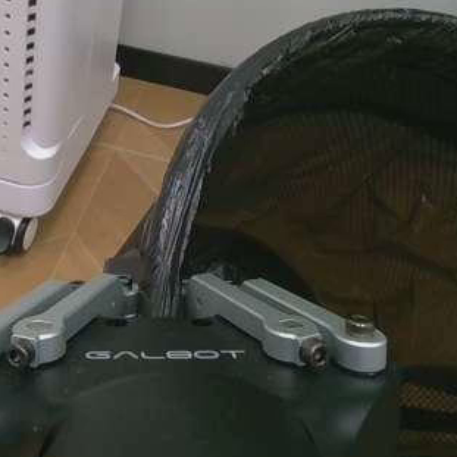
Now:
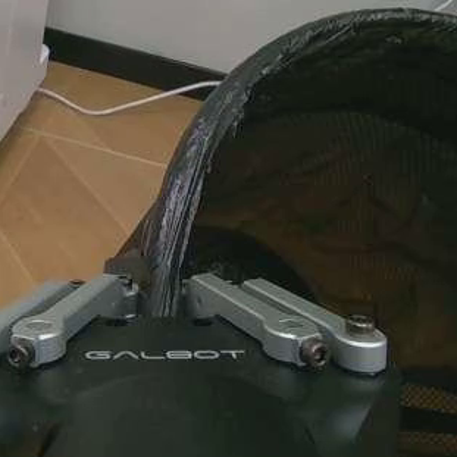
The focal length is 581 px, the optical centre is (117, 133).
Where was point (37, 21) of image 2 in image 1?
[110, 39]
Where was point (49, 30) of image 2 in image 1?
[121, 47]
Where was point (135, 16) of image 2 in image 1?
[201, 29]
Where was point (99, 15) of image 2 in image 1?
[165, 30]
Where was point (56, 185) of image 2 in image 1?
[134, 200]
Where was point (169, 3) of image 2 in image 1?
[235, 15]
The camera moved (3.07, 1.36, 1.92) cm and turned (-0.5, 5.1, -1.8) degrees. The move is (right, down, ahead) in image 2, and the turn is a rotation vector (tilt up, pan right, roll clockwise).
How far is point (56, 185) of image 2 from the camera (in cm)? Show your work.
Match in image 1: (134, 200)
Lens distortion: small
Corrected for the turn = (134, 200) rotated by (0.5, -5.1, 1.8) degrees = (80, 195)
Disparity in x = 80 - 56 = 24 px
Pixels from centre = 80 - 117 = -37 px
Depth = (focal length * move right - pixels from centre * move ahead) / disparity = (581 * 3.07 - (-37) * 1.92) / 24 = (1783.67 - (-71.04)) / 24 = 1854.71 / 24 = 77.3 cm
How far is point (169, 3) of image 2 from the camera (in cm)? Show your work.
Match in image 1: (235, 15)
Lens distortion: small
Corrected for the turn = (235, 15) rotated by (0.5, -5.1, 1.8) degrees = (186, 14)
Disparity in x = 186 - 169 = 17 px
Pixels from centre = 186 - 117 = 69 px
Depth = (focal length * move right - pixels from centre * move ahead) / disparity = (581 * 3.07 - 69 * 1.92) / 17 = (1783.67 - 132.48) / 17 = 1651.19 / 17 = 97.1 cm
